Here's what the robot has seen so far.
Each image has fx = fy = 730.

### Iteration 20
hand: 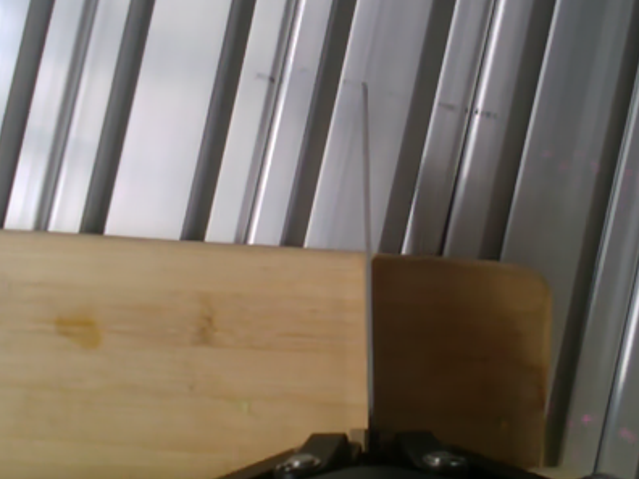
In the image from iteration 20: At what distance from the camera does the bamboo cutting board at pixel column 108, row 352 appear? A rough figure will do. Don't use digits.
twenty-nine centimetres
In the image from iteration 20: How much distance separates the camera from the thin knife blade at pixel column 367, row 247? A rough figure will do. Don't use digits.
twenty-nine centimetres

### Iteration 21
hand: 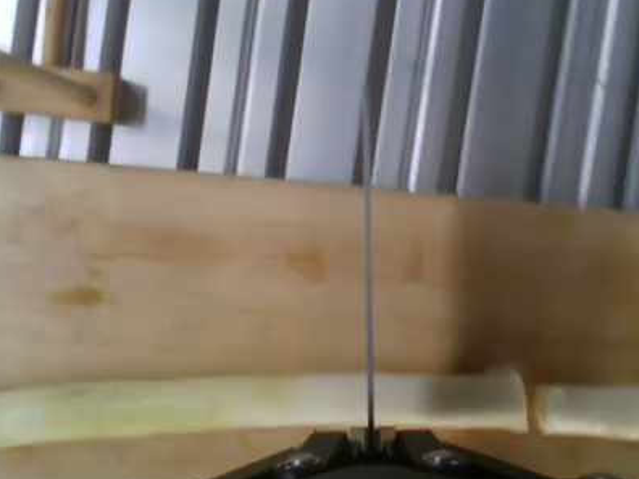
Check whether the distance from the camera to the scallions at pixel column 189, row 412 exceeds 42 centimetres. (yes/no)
no

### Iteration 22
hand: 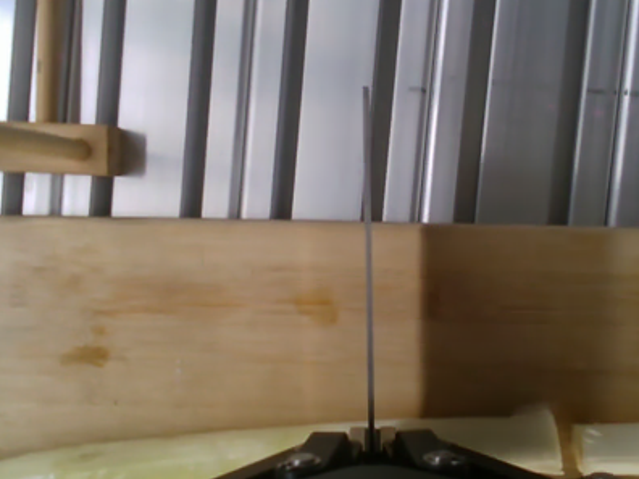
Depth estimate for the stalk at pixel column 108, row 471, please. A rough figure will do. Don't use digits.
thirty centimetres
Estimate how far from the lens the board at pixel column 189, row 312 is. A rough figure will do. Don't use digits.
thirty-one centimetres

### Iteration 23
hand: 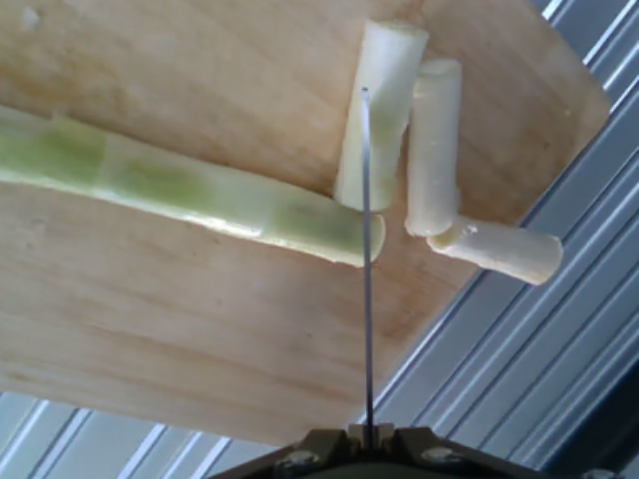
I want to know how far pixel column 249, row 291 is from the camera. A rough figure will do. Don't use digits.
thirty-one centimetres
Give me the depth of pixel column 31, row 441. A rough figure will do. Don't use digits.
thirty-one centimetres
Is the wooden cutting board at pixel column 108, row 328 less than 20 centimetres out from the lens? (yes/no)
no
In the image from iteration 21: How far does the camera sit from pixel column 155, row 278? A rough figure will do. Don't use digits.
thirty-two centimetres
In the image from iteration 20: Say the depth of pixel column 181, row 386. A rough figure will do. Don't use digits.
twenty-eight centimetres

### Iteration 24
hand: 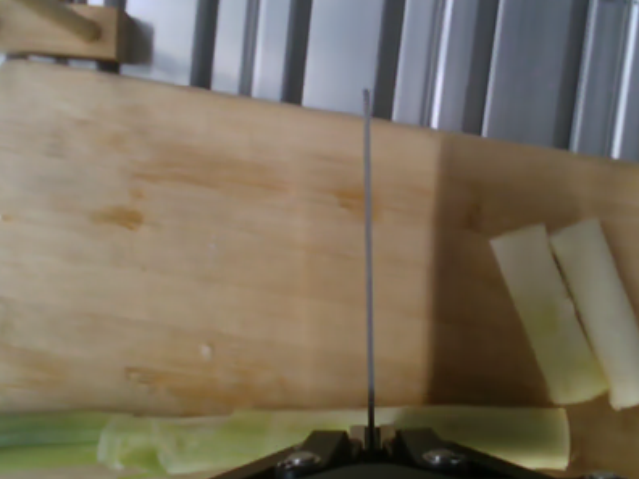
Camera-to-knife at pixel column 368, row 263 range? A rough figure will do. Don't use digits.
thirty centimetres
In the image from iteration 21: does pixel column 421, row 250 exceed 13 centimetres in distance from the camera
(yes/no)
yes

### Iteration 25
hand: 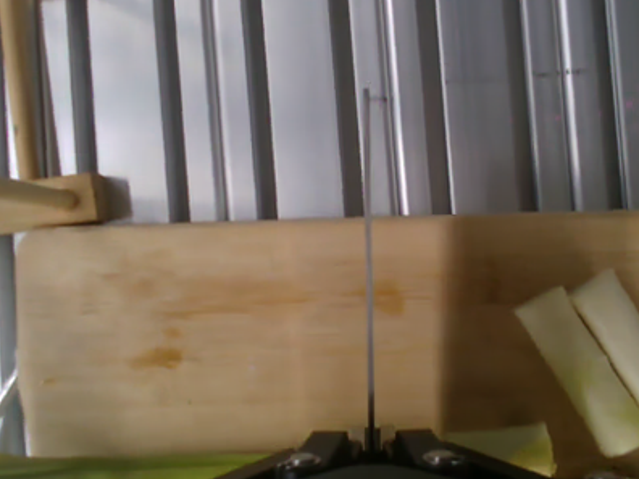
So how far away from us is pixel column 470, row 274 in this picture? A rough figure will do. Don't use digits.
thirty-one centimetres
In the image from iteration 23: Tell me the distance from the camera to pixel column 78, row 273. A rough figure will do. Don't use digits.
twenty-seven centimetres
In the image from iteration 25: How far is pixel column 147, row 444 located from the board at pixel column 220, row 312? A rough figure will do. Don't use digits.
six centimetres
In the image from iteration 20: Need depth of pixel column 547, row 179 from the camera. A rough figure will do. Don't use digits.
twenty-nine centimetres
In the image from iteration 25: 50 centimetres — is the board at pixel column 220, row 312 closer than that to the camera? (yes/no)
yes
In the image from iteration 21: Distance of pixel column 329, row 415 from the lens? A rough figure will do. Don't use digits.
thirty-one centimetres
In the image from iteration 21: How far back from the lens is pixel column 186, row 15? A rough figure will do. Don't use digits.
thirty-three centimetres
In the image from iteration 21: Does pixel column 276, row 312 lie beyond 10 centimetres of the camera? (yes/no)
yes
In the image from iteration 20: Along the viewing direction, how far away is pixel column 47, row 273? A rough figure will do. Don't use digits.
twenty-nine centimetres
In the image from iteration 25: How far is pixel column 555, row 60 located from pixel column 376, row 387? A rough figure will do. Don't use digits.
seventeen centimetres
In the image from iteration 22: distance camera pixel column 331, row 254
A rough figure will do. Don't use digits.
thirty centimetres
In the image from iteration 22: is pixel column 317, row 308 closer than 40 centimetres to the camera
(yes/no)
yes
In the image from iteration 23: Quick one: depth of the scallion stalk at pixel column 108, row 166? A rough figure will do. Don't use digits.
twenty-three centimetres
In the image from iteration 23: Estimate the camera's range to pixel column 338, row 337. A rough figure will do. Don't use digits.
thirty-five centimetres
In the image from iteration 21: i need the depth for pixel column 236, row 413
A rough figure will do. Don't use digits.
thirty-one centimetres
